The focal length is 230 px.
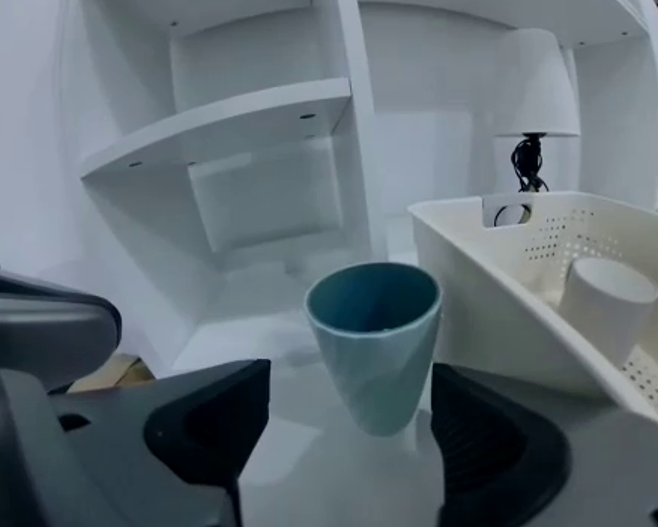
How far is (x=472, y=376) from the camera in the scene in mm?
61

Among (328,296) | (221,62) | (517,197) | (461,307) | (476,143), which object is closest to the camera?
(461,307)

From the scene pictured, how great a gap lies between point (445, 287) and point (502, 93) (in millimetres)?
361

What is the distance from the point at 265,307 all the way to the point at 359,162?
0.256 metres

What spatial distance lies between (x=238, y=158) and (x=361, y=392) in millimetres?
409

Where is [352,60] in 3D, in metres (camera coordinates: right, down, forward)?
(0.014, -0.149, 0.132)

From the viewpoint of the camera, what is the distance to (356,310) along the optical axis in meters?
0.173

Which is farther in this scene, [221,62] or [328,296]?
[221,62]

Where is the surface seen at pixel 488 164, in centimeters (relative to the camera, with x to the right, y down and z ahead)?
(34.8, -21.8, 40.2)

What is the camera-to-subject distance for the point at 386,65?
32.4 cm

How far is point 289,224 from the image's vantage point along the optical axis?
42.7cm

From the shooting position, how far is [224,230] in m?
0.421

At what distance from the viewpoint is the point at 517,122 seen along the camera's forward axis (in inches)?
9.42

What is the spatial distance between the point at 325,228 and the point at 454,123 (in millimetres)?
340

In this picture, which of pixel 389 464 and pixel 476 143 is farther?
pixel 476 143

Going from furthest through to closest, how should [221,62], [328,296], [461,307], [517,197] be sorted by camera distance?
[221,62] → [517,197] → [328,296] → [461,307]

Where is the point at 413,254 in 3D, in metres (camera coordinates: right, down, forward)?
(0.166, -0.017, 0.425)

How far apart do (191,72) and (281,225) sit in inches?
12.92

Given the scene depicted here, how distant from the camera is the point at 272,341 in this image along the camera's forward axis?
10.65 inches

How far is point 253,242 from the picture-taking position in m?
0.436

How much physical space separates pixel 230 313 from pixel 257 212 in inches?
7.41

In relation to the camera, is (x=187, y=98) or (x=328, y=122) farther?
(x=187, y=98)

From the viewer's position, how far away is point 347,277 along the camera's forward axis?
16.3 centimetres
